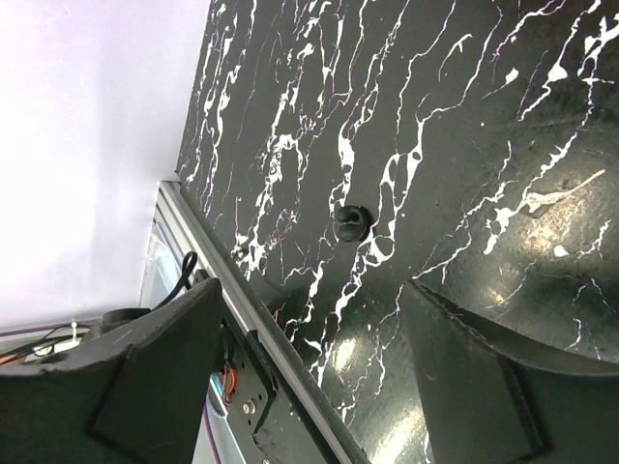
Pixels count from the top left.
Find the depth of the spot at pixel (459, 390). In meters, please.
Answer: Close to 0.090 meters.
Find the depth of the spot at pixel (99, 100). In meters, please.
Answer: Close to 0.497 meters.
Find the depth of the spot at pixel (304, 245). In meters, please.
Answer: Close to 0.325 meters.
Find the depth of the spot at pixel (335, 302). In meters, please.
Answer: Close to 0.295 meters.
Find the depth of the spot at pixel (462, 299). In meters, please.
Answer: Close to 0.212 meters.
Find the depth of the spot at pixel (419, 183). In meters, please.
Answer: Close to 0.234 meters.
